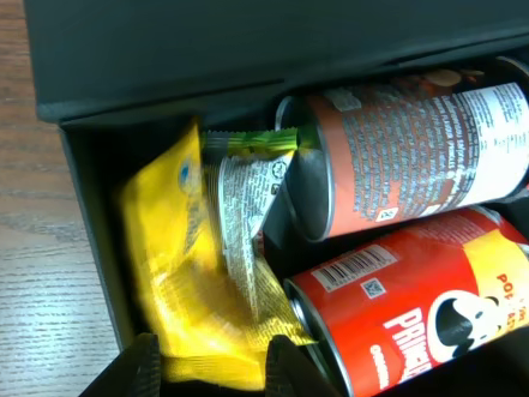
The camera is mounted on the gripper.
Q1. To have my jaws aim straight at the box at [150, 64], which way in my camera view: up or down?
A1. up

Q2. Need the left-right offset of the can at [438, 288] wrt the fingertips.
A2. right 99 mm

Q3. How far ahead along the tool axis is the can at [438, 288] from the TCP?
A3. about 66 mm

Q4. Along the approach axis, how far is the box ahead of the jaws?
A4. about 61 mm

Q5. Where does the box sit laterally compared with the fingertips?
A5. left 18 mm

